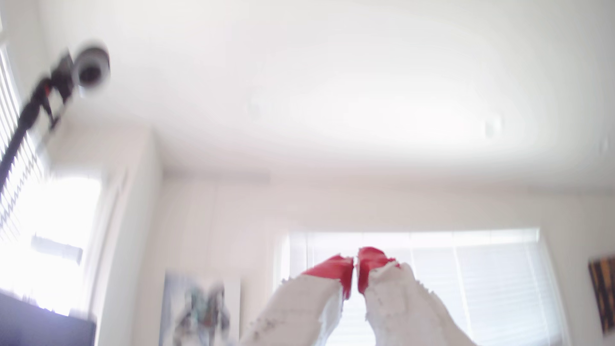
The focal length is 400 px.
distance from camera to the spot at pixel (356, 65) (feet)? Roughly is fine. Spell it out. six feet
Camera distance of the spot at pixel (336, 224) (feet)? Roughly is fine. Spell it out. seven feet
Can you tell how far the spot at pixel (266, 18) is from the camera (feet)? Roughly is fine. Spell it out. five feet
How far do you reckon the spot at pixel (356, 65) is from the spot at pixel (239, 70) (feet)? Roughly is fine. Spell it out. two feet
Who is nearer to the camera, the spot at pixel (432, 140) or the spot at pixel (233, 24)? the spot at pixel (233, 24)
